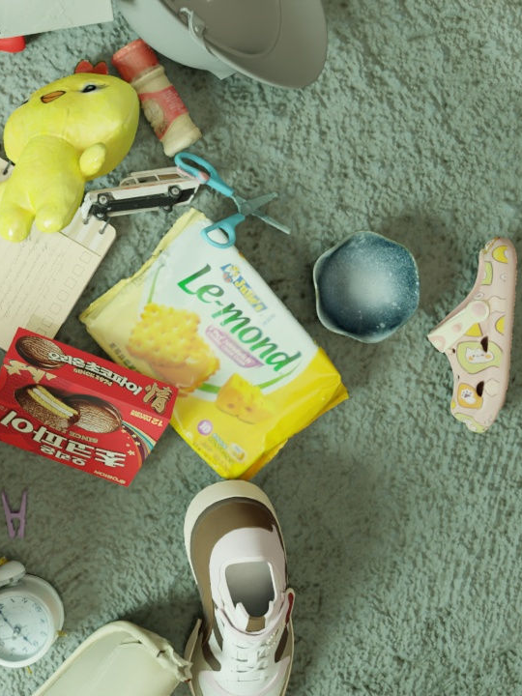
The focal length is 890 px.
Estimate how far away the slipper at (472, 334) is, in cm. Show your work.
Opposite edges: (491, 240), (475, 433)
Real span across the line of sight ≈ 19.6 cm
Apparent span = √((491 - 475)² + (433 - 240)²) = 194 px
Distance = focal length × real span / apparent span = 890 × 19.6 / 194 = 89.9 cm
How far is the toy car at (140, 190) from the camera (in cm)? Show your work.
Opposite edges: (82, 203), (199, 185)
Real span across the line of sight ≈ 11.3 cm
Apparent span = √((199 - 82)² + (203 - 185)²) = 118 px
Distance = focal length × real span / apparent span = 890 × 11.3 / 118 = 85.2 cm
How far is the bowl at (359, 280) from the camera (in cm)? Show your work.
Opposite edges: (365, 231), (365, 342)
Real span across the line of sight ≈ 11.2 cm
Apparent span = 342 - 231 = 111 px
Distance = focal length × real span / apparent span = 890 × 11.2 / 111 = 89.8 cm
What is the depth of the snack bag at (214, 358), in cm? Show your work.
Opposite edges: (145, 261), (298, 432)
Real span across the line of sight ≈ 22.5 cm
Apparent span = √((298 - 145)² + (432 - 261)²) = 229 px
Distance = focal length × real span / apparent span = 890 × 22.5 / 229 = 87.4 cm
